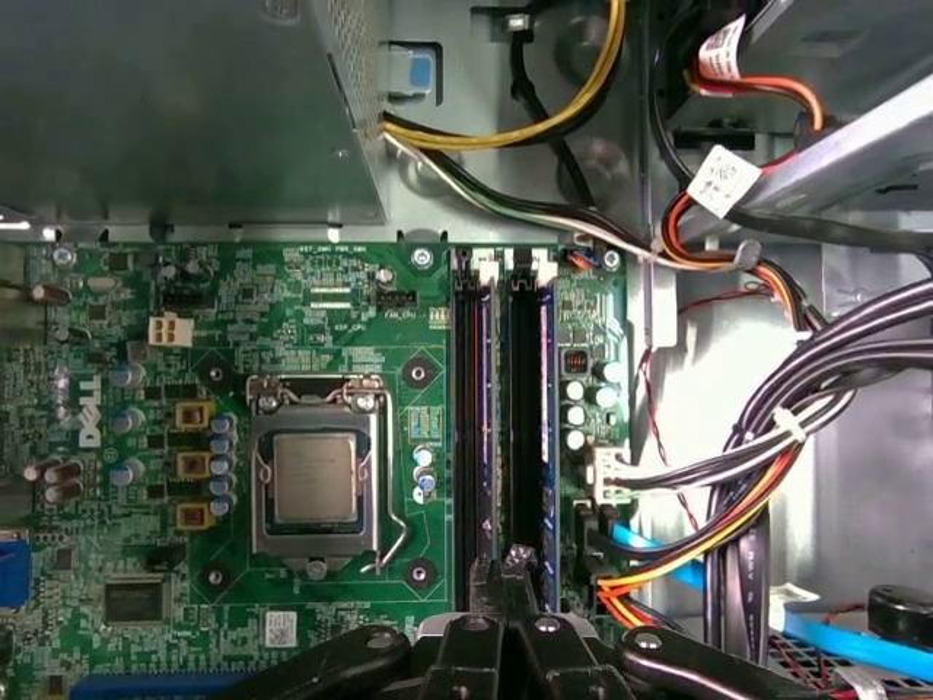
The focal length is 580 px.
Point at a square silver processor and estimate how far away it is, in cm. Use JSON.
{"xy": [315, 463], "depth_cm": 21.0}
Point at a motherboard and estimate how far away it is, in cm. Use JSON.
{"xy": [270, 445], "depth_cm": 21.0}
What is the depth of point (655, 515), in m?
0.231
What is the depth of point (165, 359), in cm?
21.4
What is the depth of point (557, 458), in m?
0.198
